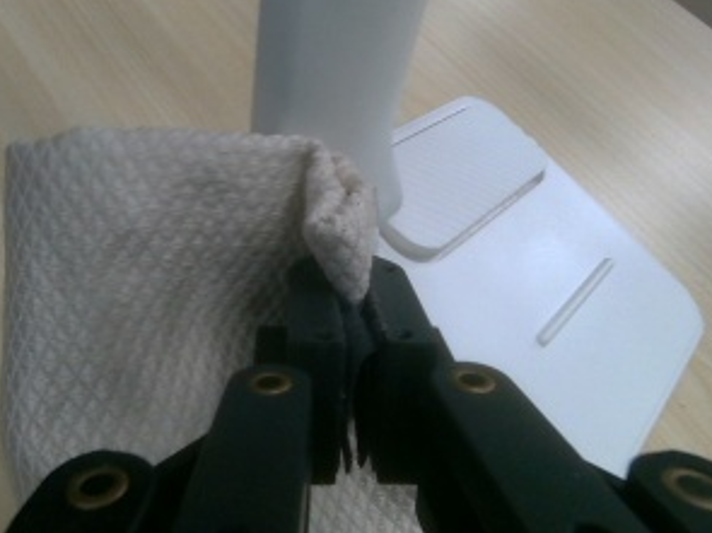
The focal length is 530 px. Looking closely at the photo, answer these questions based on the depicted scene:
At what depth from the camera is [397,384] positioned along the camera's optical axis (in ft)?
0.246

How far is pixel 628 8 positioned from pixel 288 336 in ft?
1.422

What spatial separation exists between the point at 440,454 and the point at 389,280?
0.109 ft

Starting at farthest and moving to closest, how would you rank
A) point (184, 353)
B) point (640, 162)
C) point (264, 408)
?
point (640, 162) > point (184, 353) > point (264, 408)

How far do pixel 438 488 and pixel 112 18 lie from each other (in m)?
0.203

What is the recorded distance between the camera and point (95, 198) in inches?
2.82

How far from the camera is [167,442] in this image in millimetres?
84

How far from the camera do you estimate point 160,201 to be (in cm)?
7.5

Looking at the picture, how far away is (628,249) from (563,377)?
0.071 m

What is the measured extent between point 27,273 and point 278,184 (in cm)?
4.0

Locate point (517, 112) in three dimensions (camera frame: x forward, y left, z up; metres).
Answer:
(0.263, -0.077, 0.075)

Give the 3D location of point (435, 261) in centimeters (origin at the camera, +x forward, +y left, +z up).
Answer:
(16.0, -2.3, 0.1)

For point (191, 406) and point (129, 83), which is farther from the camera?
point (129, 83)

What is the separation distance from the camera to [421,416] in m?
0.073

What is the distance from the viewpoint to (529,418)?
0.064 metres

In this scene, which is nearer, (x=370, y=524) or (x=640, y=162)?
(x=370, y=524)

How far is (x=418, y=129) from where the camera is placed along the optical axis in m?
0.191

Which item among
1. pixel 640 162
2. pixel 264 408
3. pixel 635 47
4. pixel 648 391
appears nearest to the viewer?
pixel 264 408

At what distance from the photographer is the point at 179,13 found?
208mm

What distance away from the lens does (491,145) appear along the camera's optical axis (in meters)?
0.199

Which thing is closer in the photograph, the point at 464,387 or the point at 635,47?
the point at 464,387

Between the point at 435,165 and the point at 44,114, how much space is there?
0.420 feet

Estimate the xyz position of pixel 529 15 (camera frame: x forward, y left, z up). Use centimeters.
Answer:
(33.3, -10.5, 15.4)
